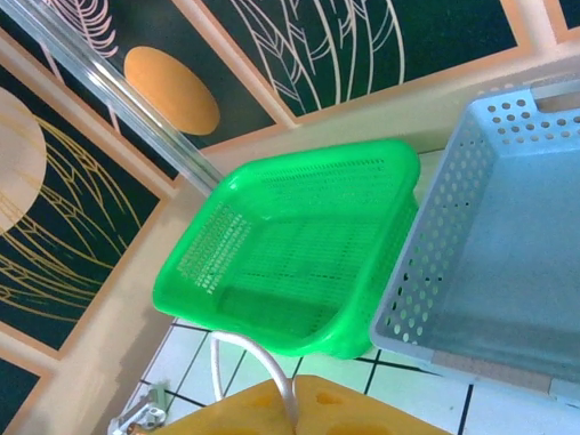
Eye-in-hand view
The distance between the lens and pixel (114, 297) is 76 cm.
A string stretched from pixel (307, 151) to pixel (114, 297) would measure 42 cm.
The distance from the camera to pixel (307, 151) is 61 cm.
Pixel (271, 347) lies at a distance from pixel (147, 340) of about 45 cm.
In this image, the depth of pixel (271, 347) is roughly 42 cm.
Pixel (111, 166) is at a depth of 77 cm.
